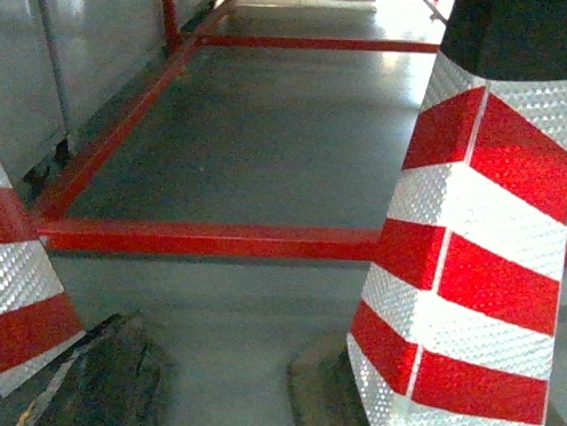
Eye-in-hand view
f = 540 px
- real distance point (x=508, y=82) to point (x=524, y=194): 10.5 cm
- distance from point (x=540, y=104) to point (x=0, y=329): 53.1 cm
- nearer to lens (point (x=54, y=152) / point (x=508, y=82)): point (x=508, y=82)
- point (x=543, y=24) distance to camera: 41.5 cm
